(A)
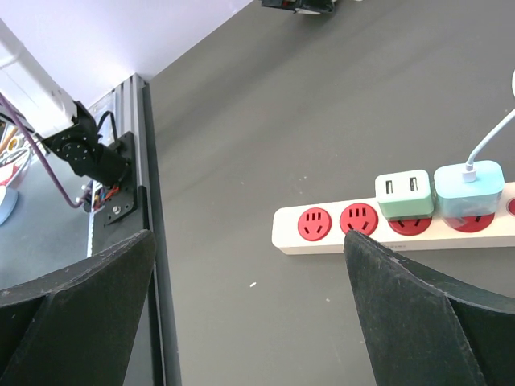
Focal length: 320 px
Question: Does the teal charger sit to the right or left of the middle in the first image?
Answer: right

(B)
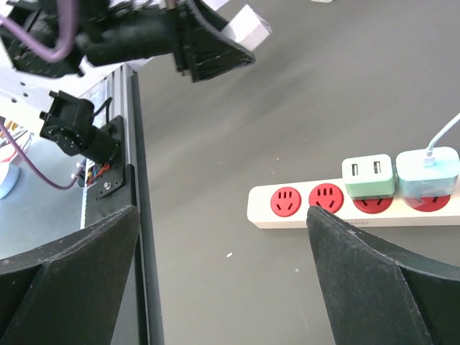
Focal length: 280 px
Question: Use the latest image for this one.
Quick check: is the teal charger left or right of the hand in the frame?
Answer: right

